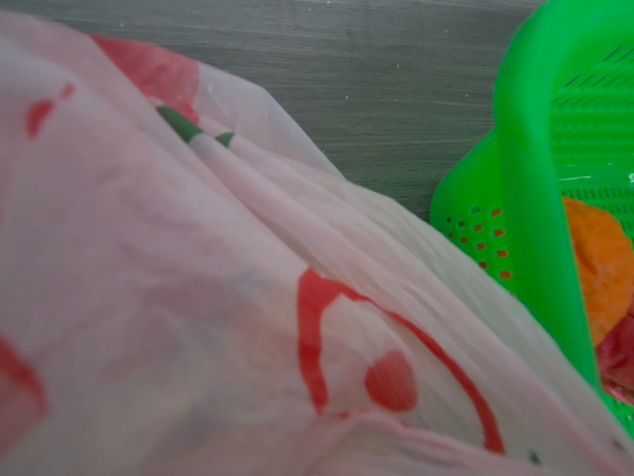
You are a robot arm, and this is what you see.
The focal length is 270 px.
How far off is the green basket at pixel [604, 133] from the hand's fingertips? [cm] Roughly is fine. -> 22 centimetres.
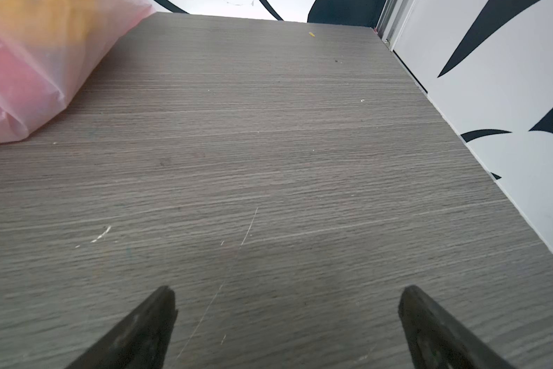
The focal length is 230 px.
How far off is the plastic bag at pixel [54, 6] from the hand's fingertips? [cm] Roughly is fine. -> 23 centimetres.
